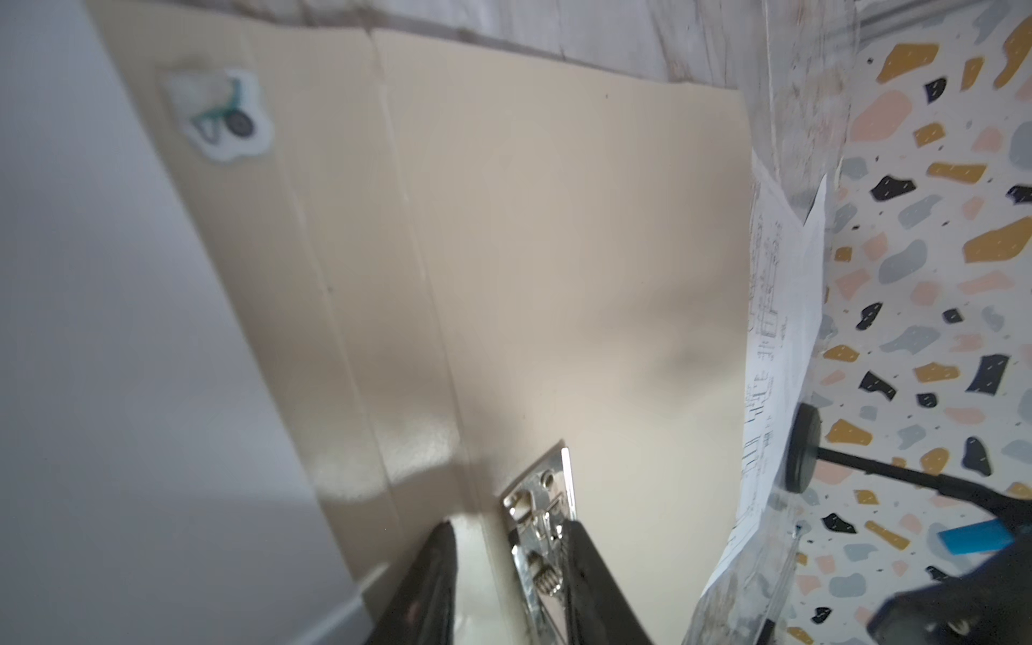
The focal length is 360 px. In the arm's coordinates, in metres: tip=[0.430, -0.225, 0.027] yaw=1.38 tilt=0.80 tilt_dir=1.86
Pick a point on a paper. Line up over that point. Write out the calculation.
Paper: pixel (786, 278)
Spot straight below the gripper: (479, 528)
Offset right in the picture ≈ 0.364 m
Offset up in the picture ≈ 0.071 m
Picture right, in the arm's axes = (cos(yaw), sin(yaw)) = (cos(1.38), sin(1.38)) = (0.190, 0.982)
Picture up, in the arm's axes = (-sin(yaw), cos(yaw)) = (-0.982, 0.190)
Move = offset right · picture right + offset up · picture up = 0.364 · (0.190, 0.982) + 0.071 · (-0.982, 0.190) = (-0.001, 0.371) m
New position = tip + move = (0.430, -0.225) + (-0.001, 0.371) = (0.429, 0.146) m
Distance to move = √((-0.001)² + 0.371²) = 0.371 m
Lined up before moving (within 0.02 m)? 0.371 ≥ 0.02, so no
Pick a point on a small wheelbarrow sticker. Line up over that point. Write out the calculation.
Small wheelbarrow sticker: pixel (213, 97)
Spot straight below the gripper: (479, 528)
Offset right in the picture ≈ -0.051 m
Offset up in the picture ≈ 0.090 m
Picture right, in the arm's axes = (cos(yaw), sin(yaw)) = (cos(1.38), sin(1.38)) = (0.190, 0.982)
Picture up, in the arm's axes = (-sin(yaw), cos(yaw)) = (-0.982, 0.190)
Move = offset right · picture right + offset up · picture up = -0.051 · (0.190, 0.982) + 0.090 · (-0.982, 0.190) = (-0.098, -0.033) m
New position = tip + move = (0.430, -0.225) + (-0.098, -0.033) = (0.332, -0.258) m
Distance to move = √((-0.098)² + (-0.033)²) = 0.103 m
Lined up before moving (within 0.02 m)? 0.103 ≥ 0.02, so no
